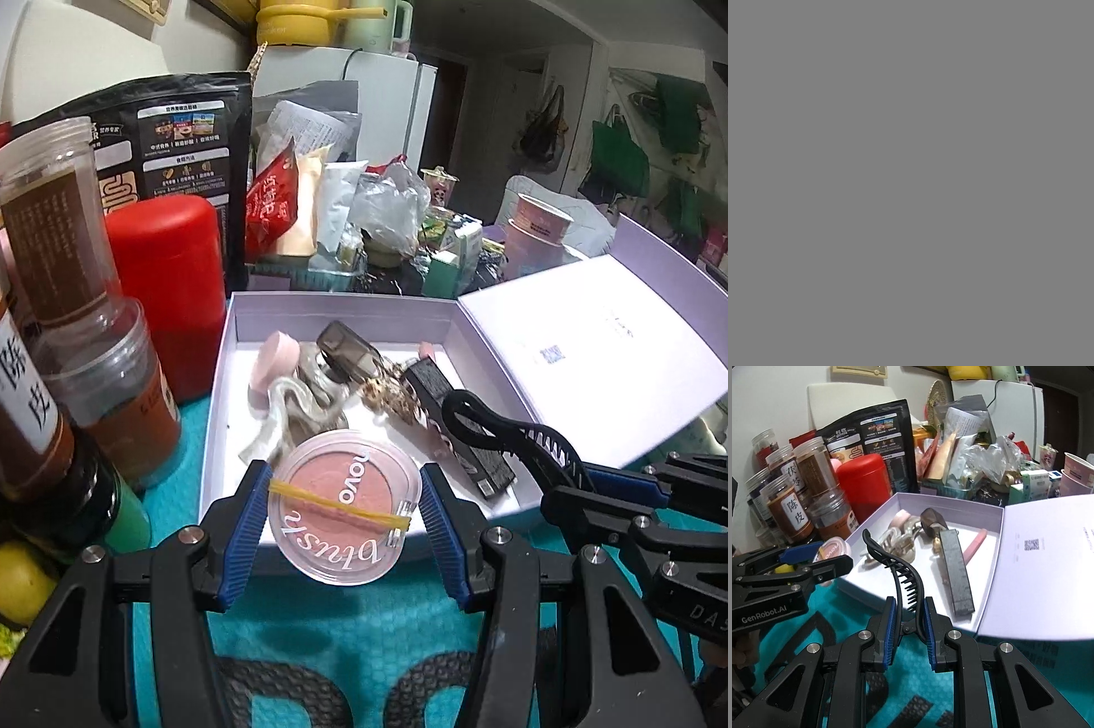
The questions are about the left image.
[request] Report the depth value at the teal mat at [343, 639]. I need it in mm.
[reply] Its depth is about 147 mm.
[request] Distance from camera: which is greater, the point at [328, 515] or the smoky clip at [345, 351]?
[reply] the smoky clip at [345, 351]
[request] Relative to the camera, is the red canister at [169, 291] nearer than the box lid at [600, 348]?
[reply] yes
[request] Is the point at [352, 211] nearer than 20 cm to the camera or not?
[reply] no
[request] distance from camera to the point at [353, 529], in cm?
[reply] I'd estimate 10.3 cm.
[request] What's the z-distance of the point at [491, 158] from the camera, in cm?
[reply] That's 246.0 cm.
